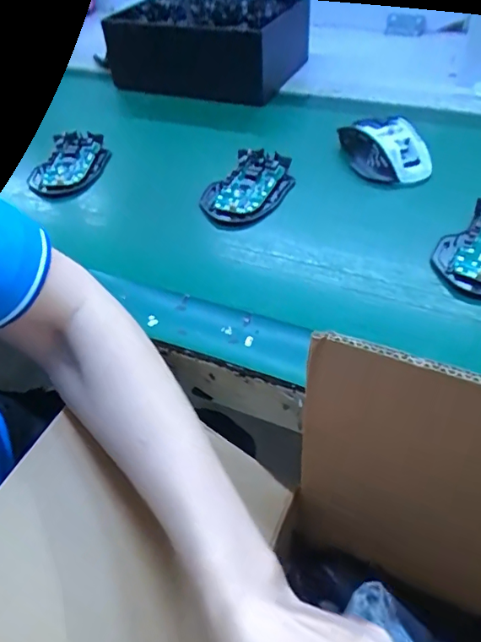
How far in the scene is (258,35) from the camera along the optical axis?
65.7 cm

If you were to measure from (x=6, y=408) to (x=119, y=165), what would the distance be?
0.439 metres

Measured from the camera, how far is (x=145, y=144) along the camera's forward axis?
0.745 m

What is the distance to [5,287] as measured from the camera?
0.871 feet

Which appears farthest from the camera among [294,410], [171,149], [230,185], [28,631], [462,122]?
[171,149]

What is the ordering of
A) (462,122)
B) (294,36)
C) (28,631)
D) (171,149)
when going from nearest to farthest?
(28,631)
(462,122)
(171,149)
(294,36)

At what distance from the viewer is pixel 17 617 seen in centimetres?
27.9

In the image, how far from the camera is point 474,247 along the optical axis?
1.316ft

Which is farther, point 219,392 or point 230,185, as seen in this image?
point 230,185

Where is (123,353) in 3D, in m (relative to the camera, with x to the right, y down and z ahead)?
(-0.070, 0.019, 0.300)

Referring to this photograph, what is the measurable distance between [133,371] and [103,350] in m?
0.022

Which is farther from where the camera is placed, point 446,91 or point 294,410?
point 446,91

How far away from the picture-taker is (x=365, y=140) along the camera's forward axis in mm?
540

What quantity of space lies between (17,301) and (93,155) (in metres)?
0.356

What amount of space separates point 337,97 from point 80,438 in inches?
22.00

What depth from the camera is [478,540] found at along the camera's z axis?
1.137 feet

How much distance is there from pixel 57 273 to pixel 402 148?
384mm

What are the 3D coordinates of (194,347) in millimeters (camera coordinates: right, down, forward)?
(-33, 19, 363)

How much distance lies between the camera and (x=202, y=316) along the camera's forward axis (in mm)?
380

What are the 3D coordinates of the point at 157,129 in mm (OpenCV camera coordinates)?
(-119, -274, 721)

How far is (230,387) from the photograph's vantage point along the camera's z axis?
364 millimetres

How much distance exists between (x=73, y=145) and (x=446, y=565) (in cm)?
56.3

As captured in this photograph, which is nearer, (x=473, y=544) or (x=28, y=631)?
(x=28, y=631)
